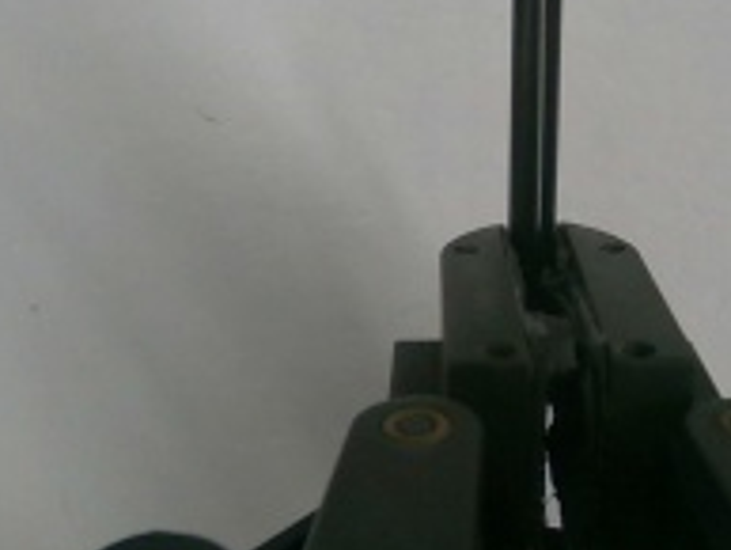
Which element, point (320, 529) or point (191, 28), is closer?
point (320, 529)

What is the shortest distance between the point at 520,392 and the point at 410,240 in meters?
0.103

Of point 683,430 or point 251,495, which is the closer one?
point 683,430

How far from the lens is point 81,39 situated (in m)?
0.188

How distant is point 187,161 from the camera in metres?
0.187

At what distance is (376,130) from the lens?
0.591 ft

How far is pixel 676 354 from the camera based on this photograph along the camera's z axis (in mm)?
77

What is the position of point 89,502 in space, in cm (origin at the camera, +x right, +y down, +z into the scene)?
(-6.2, 5.1, 19.4)

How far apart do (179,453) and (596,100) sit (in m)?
0.121

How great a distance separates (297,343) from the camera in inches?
7.29

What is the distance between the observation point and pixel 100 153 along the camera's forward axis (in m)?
0.189

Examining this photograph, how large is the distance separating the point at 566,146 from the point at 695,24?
0.124ft

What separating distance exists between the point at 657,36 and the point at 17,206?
14.6 cm

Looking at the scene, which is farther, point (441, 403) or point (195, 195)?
point (195, 195)

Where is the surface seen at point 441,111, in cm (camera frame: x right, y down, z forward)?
(1.7, -3.5, 17.8)

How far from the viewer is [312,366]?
0.185m

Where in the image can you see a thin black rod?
[535, 17]

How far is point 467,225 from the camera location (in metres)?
0.178
